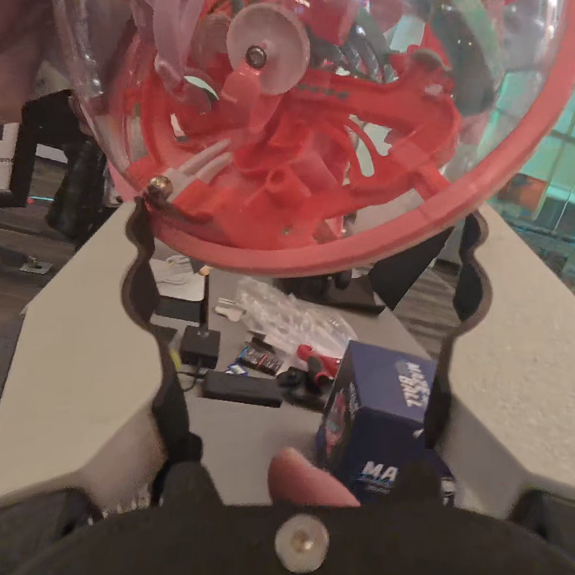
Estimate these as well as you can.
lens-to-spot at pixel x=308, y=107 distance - 4.0 in
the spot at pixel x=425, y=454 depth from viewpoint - 20.6 in
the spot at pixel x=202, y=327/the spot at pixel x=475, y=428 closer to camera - The spot at pixel x=475, y=428
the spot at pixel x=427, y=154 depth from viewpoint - 3.9 in
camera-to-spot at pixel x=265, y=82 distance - 3.9 in
